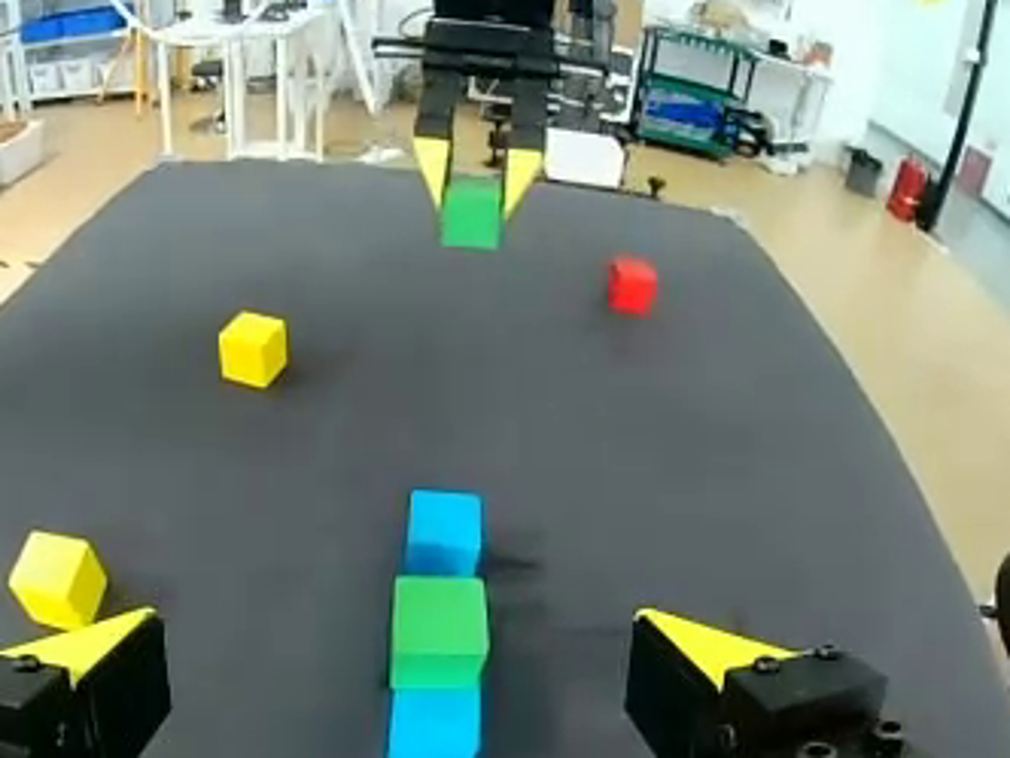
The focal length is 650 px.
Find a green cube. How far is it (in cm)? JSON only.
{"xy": [439, 643], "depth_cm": 19.1}
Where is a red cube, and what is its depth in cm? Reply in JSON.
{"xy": [634, 281], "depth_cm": 46.1}
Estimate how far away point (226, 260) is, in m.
0.494
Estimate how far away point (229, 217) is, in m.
0.556
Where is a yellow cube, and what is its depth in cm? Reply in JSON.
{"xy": [59, 576], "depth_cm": 22.4}
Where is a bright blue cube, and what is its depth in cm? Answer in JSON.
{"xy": [445, 522], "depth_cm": 26.8}
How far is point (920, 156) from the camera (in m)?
3.288
